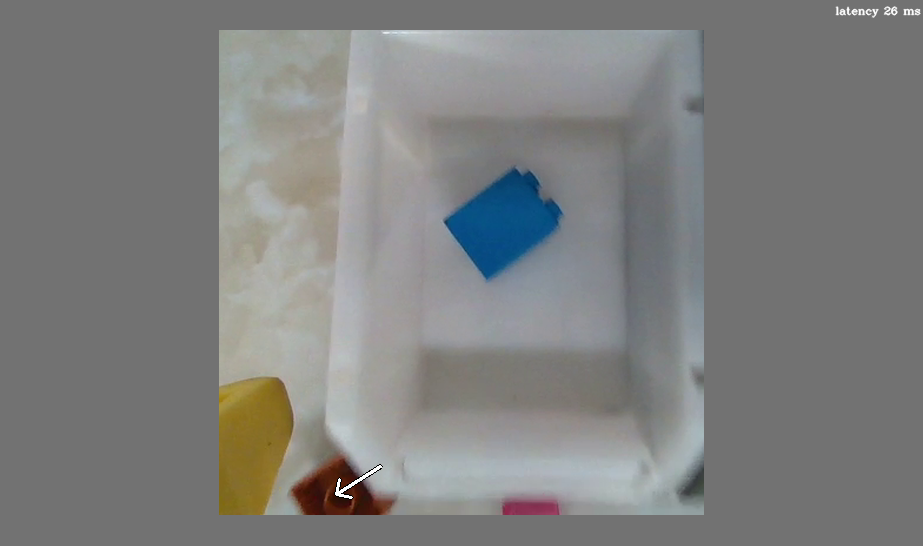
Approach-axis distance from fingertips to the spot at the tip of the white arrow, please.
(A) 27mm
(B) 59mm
B
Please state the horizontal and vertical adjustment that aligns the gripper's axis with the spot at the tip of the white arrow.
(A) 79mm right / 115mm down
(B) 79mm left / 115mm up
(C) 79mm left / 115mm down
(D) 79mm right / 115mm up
C
